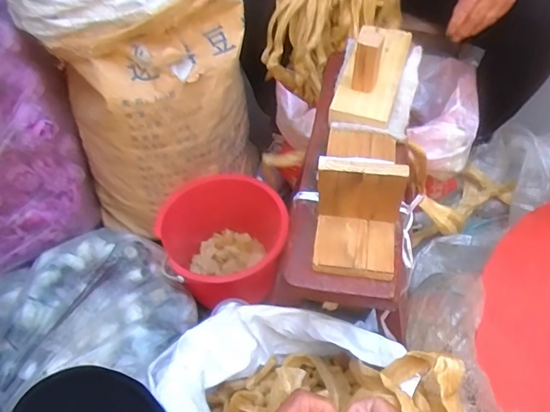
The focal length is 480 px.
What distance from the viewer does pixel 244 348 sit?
2.006 feet

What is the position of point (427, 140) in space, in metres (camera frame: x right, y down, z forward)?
(0.261, -0.111, 0.814)

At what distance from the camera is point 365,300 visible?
0.47 m

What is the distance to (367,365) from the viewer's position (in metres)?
0.54

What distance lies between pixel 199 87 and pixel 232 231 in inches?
12.60

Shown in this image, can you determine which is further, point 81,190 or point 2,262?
point 81,190

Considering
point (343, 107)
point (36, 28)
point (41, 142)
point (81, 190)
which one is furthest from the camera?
point (81, 190)

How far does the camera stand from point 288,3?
2.680 ft

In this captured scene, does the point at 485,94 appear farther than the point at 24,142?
Yes

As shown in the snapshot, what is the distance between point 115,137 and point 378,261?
508 millimetres

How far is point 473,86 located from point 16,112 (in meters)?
0.78

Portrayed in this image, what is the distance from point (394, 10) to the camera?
92.1 cm

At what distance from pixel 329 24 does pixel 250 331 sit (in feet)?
1.82

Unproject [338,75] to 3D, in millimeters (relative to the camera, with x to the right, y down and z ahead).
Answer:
(90, -182, 675)

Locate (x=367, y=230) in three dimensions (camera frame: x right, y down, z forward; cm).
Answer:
(9.7, 2.6, 50.0)

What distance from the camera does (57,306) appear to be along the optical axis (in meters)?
0.76

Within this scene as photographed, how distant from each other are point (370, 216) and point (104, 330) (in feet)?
1.45

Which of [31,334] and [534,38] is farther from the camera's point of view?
[534,38]

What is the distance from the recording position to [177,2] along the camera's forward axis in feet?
2.31

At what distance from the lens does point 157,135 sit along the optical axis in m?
0.80

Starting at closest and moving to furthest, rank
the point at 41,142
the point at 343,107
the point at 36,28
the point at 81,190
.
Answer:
the point at 343,107 < the point at 36,28 < the point at 41,142 < the point at 81,190

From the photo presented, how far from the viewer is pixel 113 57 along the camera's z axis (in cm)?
73.4

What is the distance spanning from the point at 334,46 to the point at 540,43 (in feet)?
1.16
